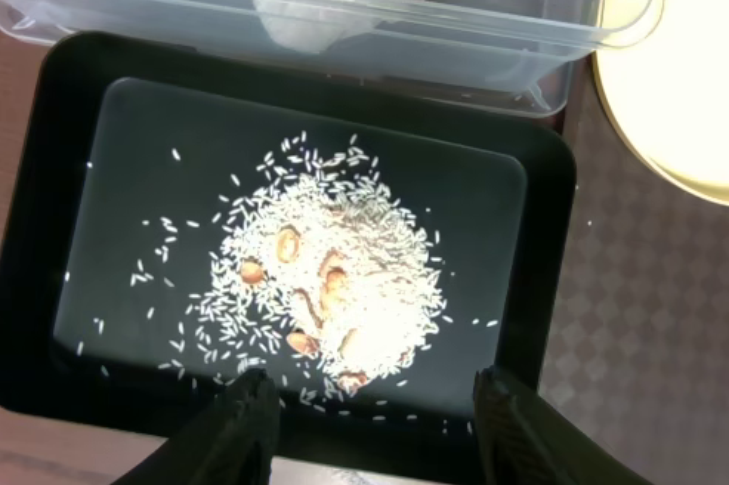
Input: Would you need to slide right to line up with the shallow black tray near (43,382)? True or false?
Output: false
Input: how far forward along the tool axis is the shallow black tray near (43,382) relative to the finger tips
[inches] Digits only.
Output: 4.6
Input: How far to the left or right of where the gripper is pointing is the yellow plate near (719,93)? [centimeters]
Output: right 21.1
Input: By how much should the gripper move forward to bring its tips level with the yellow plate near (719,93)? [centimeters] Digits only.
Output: 22.2
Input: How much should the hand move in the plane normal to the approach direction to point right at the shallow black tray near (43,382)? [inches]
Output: left 6.8, down 4.5
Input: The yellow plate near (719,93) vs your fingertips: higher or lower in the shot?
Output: higher
